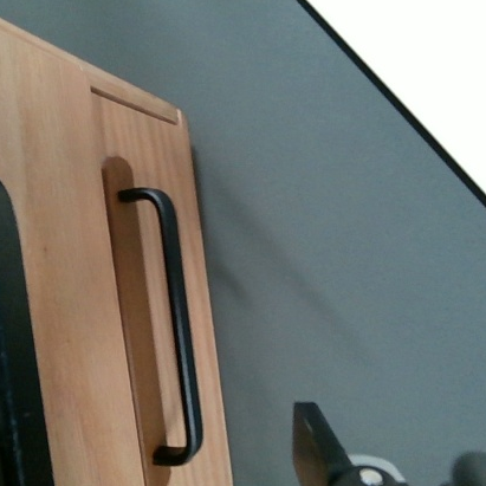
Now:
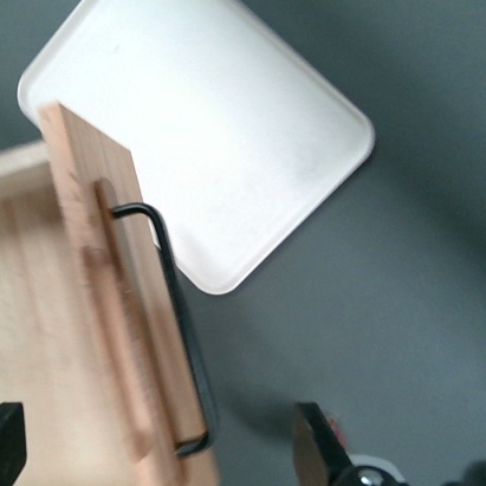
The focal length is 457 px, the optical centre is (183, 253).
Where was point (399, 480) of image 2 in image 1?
on the gripper
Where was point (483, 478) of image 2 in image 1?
on the gripper
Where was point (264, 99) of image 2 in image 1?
out of view
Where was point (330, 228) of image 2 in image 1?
out of view
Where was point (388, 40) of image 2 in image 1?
out of view
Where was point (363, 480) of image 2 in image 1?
on the gripper
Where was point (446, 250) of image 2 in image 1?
out of view
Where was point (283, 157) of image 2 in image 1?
out of view
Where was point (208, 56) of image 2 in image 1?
out of view
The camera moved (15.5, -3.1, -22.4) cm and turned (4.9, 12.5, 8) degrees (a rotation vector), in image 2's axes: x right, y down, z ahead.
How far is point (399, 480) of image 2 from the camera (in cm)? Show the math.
Match in image 1: it moves with the camera, so can't triangulate
Depth ~ 9.5 cm
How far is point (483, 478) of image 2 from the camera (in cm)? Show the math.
Match in image 1: it moves with the camera, so can't triangulate
Depth ~ 9.1 cm
